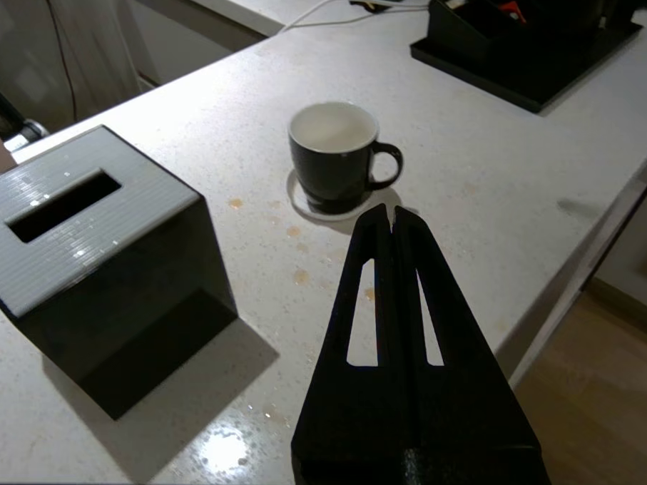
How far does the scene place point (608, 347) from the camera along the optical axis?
1278mm

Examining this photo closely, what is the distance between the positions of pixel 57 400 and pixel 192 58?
102.6 cm

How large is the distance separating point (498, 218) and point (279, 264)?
0.249 metres

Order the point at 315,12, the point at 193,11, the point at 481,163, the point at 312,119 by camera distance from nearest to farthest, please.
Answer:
the point at 312,119
the point at 481,163
the point at 315,12
the point at 193,11

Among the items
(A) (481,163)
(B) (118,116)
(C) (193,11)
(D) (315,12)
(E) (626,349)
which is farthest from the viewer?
(E) (626,349)

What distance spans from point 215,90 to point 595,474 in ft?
3.921

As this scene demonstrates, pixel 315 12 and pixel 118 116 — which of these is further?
pixel 315 12

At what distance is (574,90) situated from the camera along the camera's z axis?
26.78 inches

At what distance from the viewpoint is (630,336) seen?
1300 mm

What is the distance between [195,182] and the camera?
1.843 feet

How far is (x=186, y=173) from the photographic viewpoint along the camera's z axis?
0.572 metres

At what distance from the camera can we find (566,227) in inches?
19.71

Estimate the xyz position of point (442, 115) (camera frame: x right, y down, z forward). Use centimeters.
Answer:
(16.7, -17.8, 64.4)

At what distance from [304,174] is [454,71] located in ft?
1.194

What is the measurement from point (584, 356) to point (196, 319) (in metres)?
1.236

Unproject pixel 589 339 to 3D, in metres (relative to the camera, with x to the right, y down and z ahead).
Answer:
(0.769, 0.282, 1.294)

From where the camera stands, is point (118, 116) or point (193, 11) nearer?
point (118, 116)

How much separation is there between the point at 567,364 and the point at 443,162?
96.0 cm

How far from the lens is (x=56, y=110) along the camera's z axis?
173.4 centimetres

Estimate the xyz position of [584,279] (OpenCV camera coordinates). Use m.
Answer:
(0.771, 0.110, 1.325)

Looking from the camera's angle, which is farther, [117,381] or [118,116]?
[118,116]

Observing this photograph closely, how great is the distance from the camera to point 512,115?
0.643m

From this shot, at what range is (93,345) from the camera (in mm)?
315
